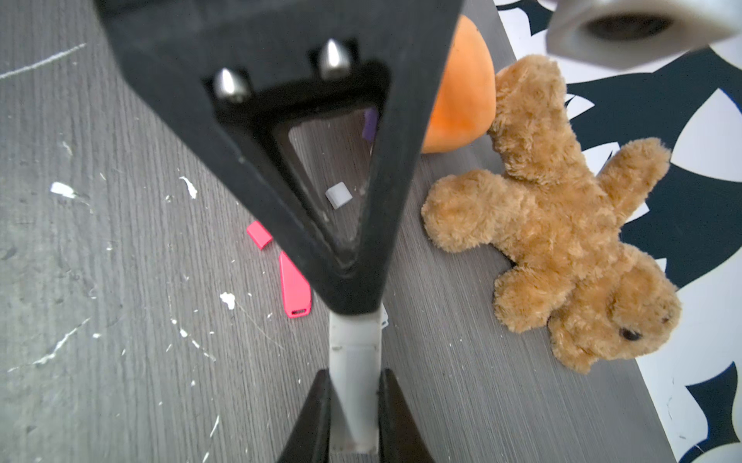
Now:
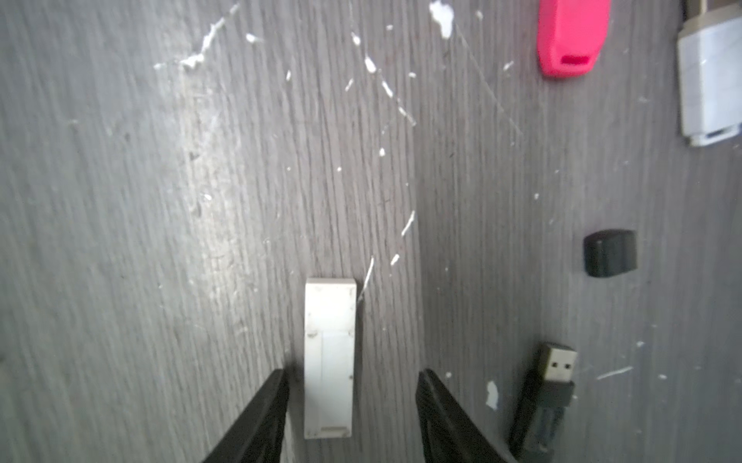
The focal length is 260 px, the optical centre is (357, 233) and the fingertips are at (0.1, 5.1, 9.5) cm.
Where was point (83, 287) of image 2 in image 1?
out of view
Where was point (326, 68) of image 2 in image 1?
[152, 341]
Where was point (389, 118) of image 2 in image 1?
[197, 361]
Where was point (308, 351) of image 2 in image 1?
out of view
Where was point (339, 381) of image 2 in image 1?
out of view
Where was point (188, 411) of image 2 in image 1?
out of view
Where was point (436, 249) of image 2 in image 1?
[237, 438]
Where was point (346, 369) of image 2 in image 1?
out of view
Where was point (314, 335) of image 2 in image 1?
out of view
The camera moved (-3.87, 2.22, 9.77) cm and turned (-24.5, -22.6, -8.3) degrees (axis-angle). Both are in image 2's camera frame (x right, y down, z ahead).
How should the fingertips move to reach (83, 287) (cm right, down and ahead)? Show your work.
In image 1: out of view, so can't triangulate
Depth ≈ 8.7 cm
Right of the camera = (x − centre x) × depth ÷ focal length = (83 − 357) × 8.7 ÷ 260 = -9.2 cm
Down from the camera = (y − centre y) × depth ÷ focal length = (287 − 233) × 8.7 ÷ 260 = 1.8 cm
Offset = (right, down, depth) − fingertips = (-9.2, 1.8, 8.7) − (0.1, 5.1, 9.5) = (-9.3, -3.3, -0.8) cm
Between the fingers? no
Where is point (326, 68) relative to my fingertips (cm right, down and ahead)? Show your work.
In image 1: (152, 341)
Lens distortion: small, but non-square pixels can throw off triangulation
Depth ≈ 8.5 cm
Right of the camera ≈ -1.0 cm
Down from the camera ≈ -5.0 cm
Offset = (right, down, depth) − fingertips = (-1.0, -5.0, 8.5) − (0.1, 5.1, 9.5) = (-1.1, -10.1, -1.0) cm
Between the fingers? no
